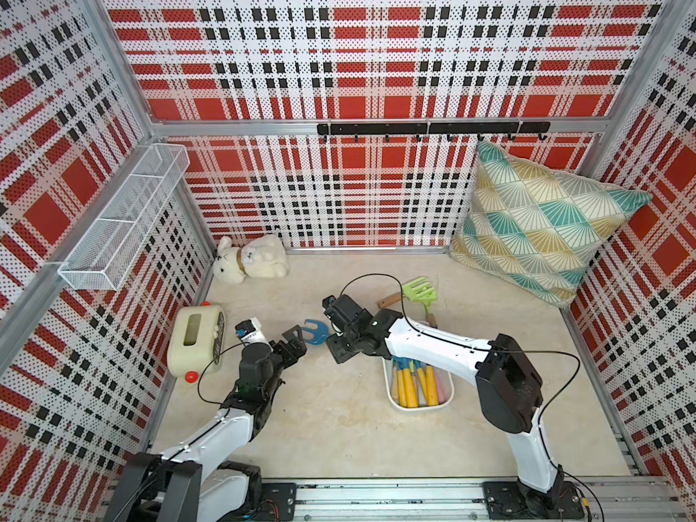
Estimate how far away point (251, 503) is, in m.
0.666
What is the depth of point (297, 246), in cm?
128.7
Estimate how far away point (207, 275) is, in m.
1.237
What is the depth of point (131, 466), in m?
0.433
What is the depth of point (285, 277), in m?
1.136
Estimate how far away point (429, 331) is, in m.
0.600
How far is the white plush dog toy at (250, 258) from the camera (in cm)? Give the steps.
Endpoints: (250, 238), (251, 277)
Physical size: about 12.6 cm
Size in pixels = sqrt((251 - 250)^2 + (277 - 238)^2) = 39 px
Focal length: about 350 px
Depth = focal length * physical size / size in pixels = 350 * 12.6 / 39 = 113.1 cm
